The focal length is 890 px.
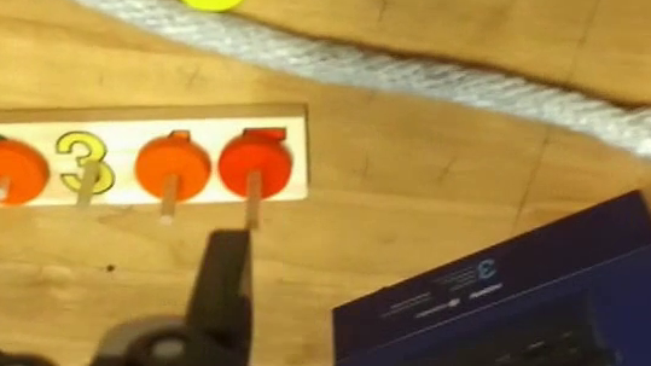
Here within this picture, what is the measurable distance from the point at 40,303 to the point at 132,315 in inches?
2.14

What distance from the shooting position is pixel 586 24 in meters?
0.412

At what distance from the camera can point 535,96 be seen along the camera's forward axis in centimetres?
42.7

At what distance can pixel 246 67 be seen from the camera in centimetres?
42.5

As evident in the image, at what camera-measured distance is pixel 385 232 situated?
0.499 meters

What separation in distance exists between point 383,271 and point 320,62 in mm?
158

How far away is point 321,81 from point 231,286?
30.3 cm

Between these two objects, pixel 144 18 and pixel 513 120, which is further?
pixel 513 120

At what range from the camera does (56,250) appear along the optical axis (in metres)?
0.503

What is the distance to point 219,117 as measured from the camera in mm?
433

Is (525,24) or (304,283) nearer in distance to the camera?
(525,24)

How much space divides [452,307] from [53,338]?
248 millimetres

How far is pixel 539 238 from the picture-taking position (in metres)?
0.492

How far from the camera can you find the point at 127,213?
48.5cm

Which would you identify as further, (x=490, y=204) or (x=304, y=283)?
(x=304, y=283)

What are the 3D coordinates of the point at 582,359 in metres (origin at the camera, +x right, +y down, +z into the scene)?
(0.123, 0.084, 0.429)

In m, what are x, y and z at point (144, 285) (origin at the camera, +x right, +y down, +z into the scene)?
(-0.107, 0.060, 0.525)

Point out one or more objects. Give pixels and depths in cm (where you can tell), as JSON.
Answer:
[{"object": "red ring", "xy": [257, 160]}, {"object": "white rope", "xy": [323, 57]}, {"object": "orange ring", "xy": [9, 173]}, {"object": "board", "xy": [116, 129], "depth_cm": 43.3}]
